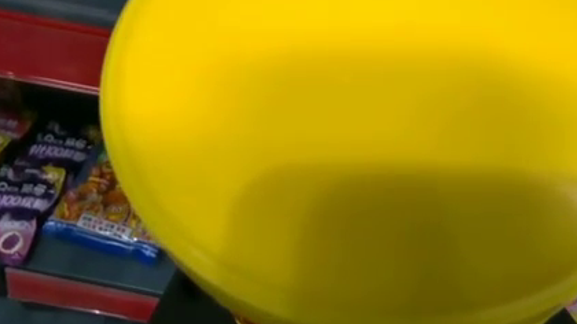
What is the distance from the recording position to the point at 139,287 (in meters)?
0.595

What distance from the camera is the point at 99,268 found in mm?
607

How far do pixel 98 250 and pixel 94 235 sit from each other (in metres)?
0.022

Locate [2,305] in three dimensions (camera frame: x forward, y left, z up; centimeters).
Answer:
(94.6, 59.0, -29.8)

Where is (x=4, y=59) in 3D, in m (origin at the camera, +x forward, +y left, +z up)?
(0.279, 0.168, 0.060)

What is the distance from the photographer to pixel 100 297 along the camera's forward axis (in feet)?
1.972

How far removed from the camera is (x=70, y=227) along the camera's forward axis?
0.619 meters

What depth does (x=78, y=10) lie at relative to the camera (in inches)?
11.03

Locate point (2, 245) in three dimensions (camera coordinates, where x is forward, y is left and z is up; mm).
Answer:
(614, 381, -112)

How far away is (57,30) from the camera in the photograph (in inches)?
10.65

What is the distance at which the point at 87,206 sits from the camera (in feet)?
2.087

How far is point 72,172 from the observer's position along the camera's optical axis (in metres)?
0.687

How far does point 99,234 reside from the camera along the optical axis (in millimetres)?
614
